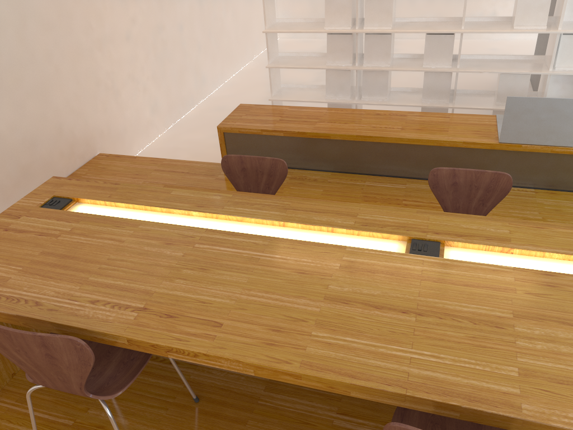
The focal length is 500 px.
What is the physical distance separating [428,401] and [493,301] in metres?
0.39

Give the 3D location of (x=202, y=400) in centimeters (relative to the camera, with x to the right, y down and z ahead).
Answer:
(-31, 69, 186)

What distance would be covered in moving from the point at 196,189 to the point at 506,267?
165 cm

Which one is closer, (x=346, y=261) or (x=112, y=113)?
(x=346, y=261)

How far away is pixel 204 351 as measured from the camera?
4.15 feet

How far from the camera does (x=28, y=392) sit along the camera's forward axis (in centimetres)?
151

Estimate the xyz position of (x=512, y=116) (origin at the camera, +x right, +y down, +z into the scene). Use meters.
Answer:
(1.51, -0.66, 3.31)

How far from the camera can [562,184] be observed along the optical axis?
3468mm

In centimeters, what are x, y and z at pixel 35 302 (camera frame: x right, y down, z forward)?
(-74, 26, 147)

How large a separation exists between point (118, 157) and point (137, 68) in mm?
1099

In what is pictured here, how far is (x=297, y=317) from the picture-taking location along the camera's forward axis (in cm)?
134

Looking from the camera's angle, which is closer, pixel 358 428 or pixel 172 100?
pixel 358 428

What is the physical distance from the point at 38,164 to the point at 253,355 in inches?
132

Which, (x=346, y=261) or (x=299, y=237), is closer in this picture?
(x=346, y=261)

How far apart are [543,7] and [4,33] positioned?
4.08 m

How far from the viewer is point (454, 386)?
1124mm

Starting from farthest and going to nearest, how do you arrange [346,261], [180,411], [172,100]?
1. [172,100]
2. [180,411]
3. [346,261]

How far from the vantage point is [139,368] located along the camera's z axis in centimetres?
149

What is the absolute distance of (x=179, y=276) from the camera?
152 cm

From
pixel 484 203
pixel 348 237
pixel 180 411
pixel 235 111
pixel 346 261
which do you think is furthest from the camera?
pixel 235 111

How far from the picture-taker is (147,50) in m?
5.14

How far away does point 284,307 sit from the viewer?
1.38 meters

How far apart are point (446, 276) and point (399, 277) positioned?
13 cm
